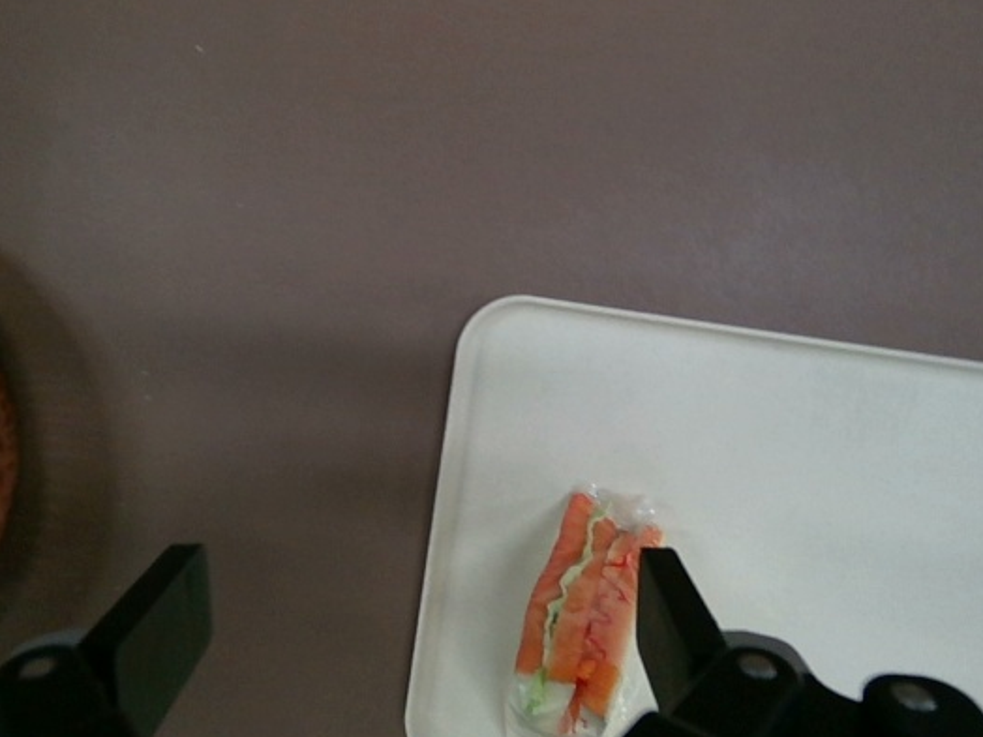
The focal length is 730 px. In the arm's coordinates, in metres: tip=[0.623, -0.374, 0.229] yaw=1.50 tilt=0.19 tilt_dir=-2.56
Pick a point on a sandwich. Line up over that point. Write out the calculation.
Sandwich: at (582, 614)
Spot straight below the gripper: (509, 416)
Error right in the picture: about 0.036 m
Error up in the picture: about -0.090 m
Picture right, in the arm's axes = (cos(yaw), sin(yaw)) = (cos(1.50), sin(1.50)) = (0.071, 0.997)
Picture up, in the arm's axes = (-sin(yaw), cos(yaw)) = (-0.997, 0.071)
Move = error right * picture right + error up * picture up = 0.036 * (0.071, 0.997) + (-0.090) * (-0.997, 0.071) = (0.092, 0.030) m
New position = tip + move = (0.623, -0.374) + (0.092, 0.030) = (0.715, -0.344) m
Distance to move = sqrt(0.092^2 + 0.030^2) = 0.097 m
Lined up already (within 0.02 m)? 0.097 >= 0.02, so no
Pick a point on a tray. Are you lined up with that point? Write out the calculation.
Tray: at (816, 464)
Spot straight below the gripper: (509, 416)
Error right in the picture: about 0.156 m
Error up in the picture: about -0.025 m
Picture right, in the arm's axes = (cos(yaw), sin(yaw)) = (cos(1.50), sin(1.50)) = (0.071, 0.997)
Picture up, in the arm's axes = (-sin(yaw), cos(yaw)) = (-0.997, 0.071)
Move = error right * picture right + error up * picture up = 0.156 * (0.071, 0.997) + (-0.025) * (-0.997, 0.071) = (0.036, 0.154) m
New position = tip + move = (0.623, -0.374) + (0.036, 0.154) = (0.659, -0.220) m
Distance to move = sqrt(0.036^2 + 0.154^2) = 0.158 m
Lined up (within 0.02 m)? 0.158 >= 0.02, so no
